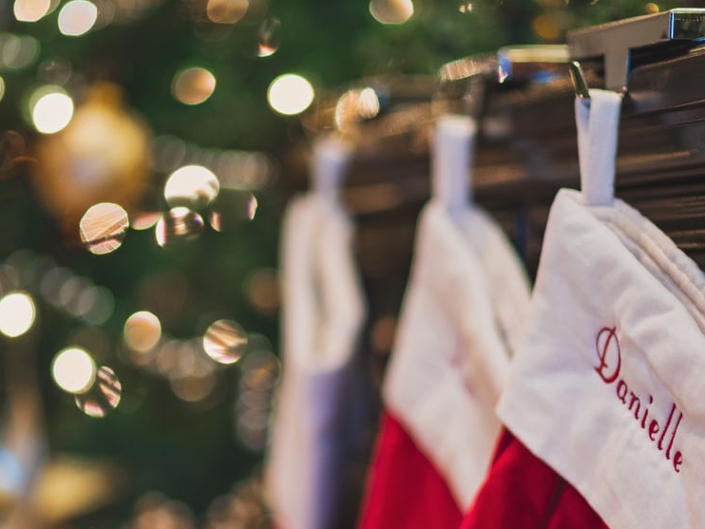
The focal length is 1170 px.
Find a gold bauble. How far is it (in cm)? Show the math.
Location: (94, 159)
Edge pixels: (56, 217), (126, 107)
Size in the image = √((126 − 56)² + (217 − 107)²) = 130 px
True size ≈ 8.1 cm
Distance = focal length × true size / size in the image = 1170 × 8.1 / 130 = 72.9 cm
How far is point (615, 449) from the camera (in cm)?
41.4
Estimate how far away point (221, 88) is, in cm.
74.2
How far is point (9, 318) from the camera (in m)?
0.792
